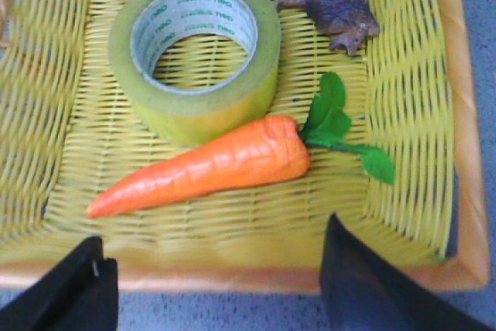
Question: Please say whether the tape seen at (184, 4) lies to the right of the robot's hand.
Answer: no

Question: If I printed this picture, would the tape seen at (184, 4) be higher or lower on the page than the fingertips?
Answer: higher

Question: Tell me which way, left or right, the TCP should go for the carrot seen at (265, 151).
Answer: right

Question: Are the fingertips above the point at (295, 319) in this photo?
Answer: yes

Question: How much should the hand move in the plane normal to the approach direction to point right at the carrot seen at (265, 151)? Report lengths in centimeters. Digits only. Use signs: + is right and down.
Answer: 3.0, 2.4

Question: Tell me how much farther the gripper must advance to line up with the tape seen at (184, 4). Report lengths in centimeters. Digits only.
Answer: 22.1

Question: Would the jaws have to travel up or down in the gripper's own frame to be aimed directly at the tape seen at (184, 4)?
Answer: up

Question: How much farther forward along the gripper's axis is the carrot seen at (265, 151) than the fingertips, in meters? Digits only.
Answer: 0.145

